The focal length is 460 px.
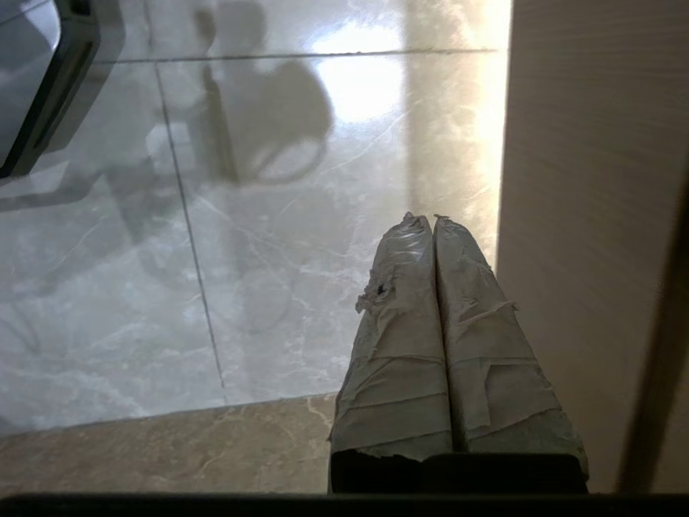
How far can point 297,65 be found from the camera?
58.9cm

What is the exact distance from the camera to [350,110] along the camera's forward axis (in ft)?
2.004

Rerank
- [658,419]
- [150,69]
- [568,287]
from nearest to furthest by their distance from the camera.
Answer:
[658,419] → [568,287] → [150,69]

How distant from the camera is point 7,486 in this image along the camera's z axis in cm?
74.3

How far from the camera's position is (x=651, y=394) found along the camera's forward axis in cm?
26.8

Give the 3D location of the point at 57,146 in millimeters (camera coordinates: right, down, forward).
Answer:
(-361, -141, 620)

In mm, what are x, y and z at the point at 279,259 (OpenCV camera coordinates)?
(-93, 2, 688)

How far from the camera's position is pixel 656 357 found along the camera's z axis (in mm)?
261

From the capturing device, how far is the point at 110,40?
0.568 metres

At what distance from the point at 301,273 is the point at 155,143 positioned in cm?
25.8

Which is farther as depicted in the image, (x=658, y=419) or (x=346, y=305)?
(x=346, y=305)

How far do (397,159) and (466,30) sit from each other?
18.7 cm

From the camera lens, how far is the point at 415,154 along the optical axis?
0.638 metres

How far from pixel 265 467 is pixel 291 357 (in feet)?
0.549

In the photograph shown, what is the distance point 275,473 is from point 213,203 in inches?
16.01

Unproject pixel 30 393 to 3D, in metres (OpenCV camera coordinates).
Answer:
(-0.477, 0.206, 0.752)

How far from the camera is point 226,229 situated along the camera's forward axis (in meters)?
0.663

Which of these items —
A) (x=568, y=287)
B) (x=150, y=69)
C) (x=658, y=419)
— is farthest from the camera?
(x=150, y=69)

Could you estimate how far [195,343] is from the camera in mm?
750

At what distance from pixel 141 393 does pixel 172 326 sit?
0.440ft

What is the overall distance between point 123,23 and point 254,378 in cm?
52.1

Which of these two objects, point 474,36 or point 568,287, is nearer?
point 568,287

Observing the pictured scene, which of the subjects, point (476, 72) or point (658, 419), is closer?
point (658, 419)
